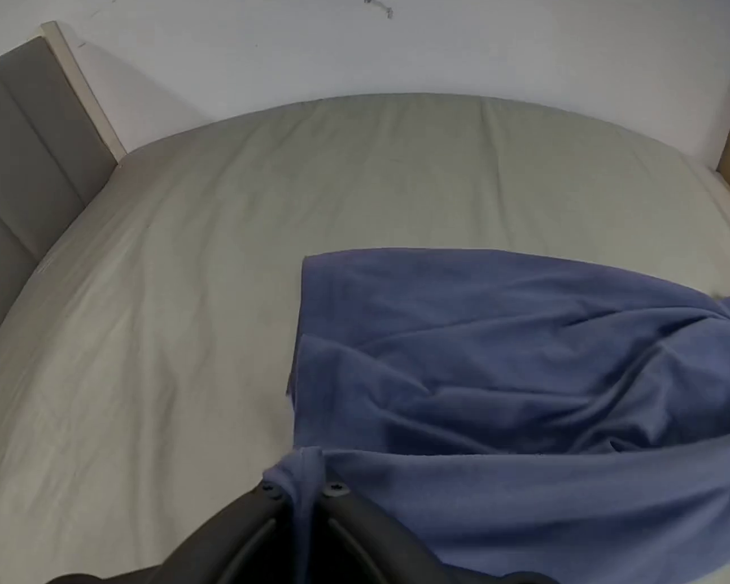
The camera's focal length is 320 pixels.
Query: Could you tell me how far apart the point at [438, 407] and the point at [405, 354] really are?
Result: Around 3.5 centimetres.
Query: Looking at this photo, what's the depth of the point at [113, 270]?
Result: Around 25.5 centimetres.
Query: Tell me if the point at [237, 486] is nearer to the camera than 8 centimetres.
Result: No.
